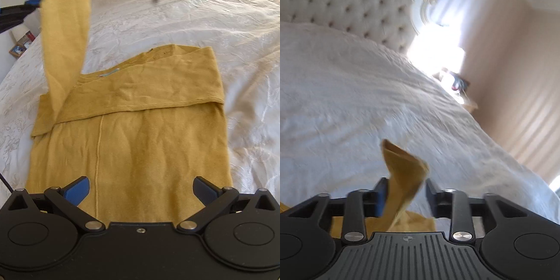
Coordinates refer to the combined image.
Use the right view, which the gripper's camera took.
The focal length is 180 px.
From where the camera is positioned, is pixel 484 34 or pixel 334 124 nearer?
pixel 334 124

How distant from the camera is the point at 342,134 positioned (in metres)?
0.450

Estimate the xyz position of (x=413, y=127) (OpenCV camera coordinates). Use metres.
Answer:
(-0.025, -0.044, 0.668)

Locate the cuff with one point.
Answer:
(405, 170)

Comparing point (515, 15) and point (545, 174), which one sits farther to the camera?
point (515, 15)

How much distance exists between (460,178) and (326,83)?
1.967 ft

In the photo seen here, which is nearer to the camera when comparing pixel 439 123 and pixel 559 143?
pixel 439 123

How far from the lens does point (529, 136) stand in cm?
159.3

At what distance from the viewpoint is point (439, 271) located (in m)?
0.045

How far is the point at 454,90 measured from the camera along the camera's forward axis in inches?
69.61

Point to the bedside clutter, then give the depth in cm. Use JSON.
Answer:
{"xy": [455, 82], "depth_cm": 178.4}

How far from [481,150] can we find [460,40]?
1366 millimetres

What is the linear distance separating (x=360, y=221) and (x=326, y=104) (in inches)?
21.68

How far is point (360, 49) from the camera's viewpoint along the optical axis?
1.030 meters

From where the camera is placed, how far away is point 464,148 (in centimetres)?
72.1

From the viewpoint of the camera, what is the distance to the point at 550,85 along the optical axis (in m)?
1.436

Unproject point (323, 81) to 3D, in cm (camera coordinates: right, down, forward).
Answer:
(-38.2, -23.5, 63.3)

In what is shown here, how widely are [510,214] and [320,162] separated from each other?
36.6 centimetres

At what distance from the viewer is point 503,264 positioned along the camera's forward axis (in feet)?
0.146
